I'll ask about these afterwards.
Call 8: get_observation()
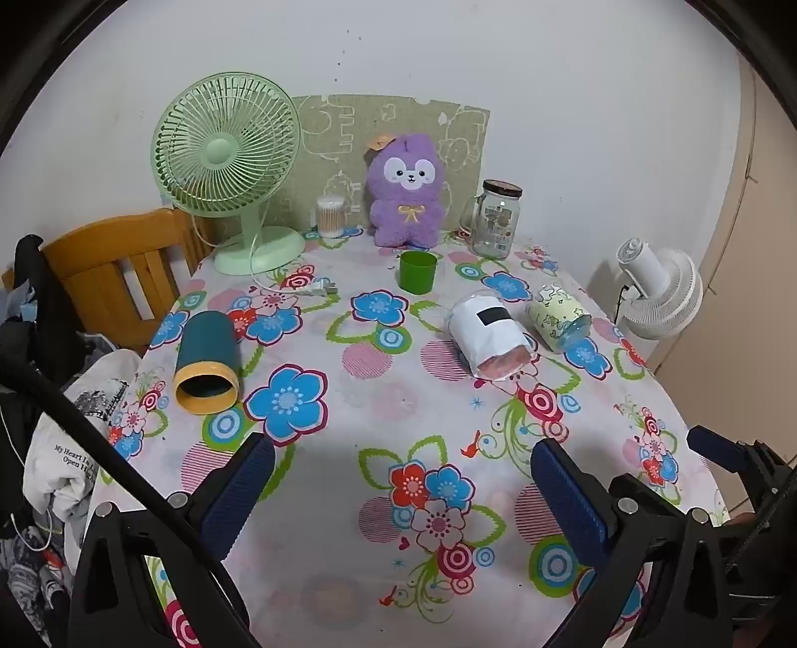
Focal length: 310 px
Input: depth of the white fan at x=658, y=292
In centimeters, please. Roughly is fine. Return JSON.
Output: {"answer_cm": 59}
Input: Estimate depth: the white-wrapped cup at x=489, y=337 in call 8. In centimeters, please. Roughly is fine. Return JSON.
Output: {"answer_cm": 28}
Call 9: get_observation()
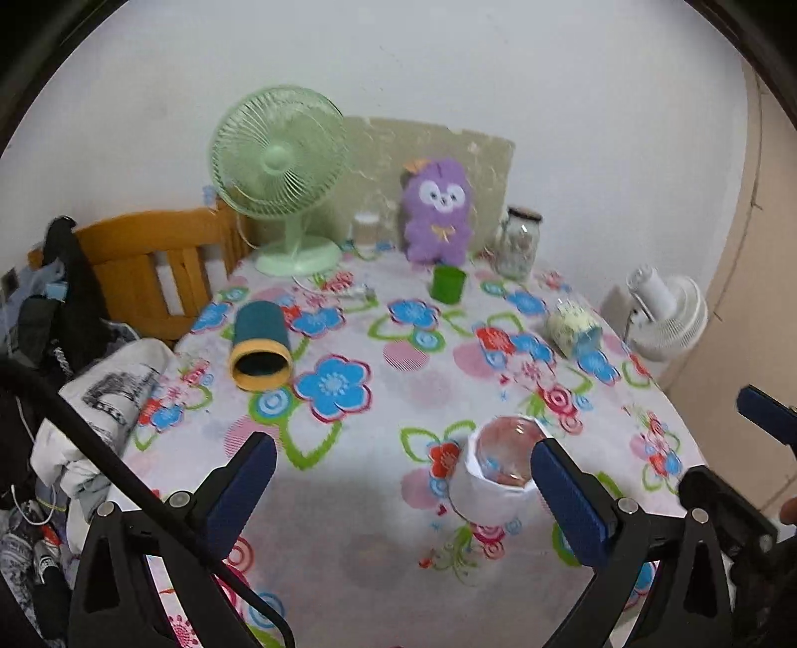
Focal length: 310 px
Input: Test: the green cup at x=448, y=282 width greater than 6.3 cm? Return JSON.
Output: {"answer": false}
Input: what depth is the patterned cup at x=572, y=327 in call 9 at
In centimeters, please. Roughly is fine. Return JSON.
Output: {"answer_cm": 36}
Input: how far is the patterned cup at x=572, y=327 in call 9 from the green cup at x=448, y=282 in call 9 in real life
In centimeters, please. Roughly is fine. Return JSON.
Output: {"answer_cm": 19}
